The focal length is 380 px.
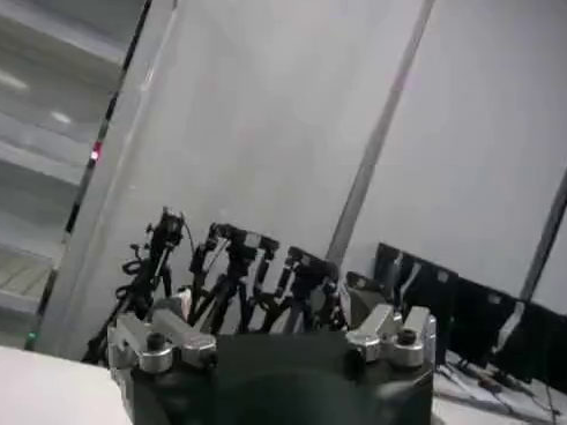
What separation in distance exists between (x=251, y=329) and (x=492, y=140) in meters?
1.70

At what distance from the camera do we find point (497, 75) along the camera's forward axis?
2.11 meters

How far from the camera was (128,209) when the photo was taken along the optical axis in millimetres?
1481

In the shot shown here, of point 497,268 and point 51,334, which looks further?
point 497,268

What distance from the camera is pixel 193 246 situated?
1593mm

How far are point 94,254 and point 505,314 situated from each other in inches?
70.28

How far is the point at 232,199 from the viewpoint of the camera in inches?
65.41

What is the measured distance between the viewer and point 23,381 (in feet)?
1.84

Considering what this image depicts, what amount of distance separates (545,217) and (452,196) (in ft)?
2.44

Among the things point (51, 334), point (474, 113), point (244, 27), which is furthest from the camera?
point (474, 113)

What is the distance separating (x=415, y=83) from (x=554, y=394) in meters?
1.64

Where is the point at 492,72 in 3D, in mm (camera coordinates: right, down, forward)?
(1118, -752, 2096)

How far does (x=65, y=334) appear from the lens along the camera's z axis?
1.41 m

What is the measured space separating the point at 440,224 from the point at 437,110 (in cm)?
60.6

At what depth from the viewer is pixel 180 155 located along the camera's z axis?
153.7cm

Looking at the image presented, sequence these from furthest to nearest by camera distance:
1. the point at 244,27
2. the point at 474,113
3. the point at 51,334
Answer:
the point at 474,113
the point at 244,27
the point at 51,334

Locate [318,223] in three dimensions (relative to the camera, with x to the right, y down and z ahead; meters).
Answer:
(0.164, 0.054, 1.851)

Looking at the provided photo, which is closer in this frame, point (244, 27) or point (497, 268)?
point (244, 27)

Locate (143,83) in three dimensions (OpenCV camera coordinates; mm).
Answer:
(-525, -482, 1384)

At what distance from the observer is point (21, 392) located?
53.6 cm

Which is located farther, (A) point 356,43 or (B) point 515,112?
(B) point 515,112

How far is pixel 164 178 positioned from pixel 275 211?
525 mm

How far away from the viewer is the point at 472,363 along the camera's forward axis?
173.1 centimetres
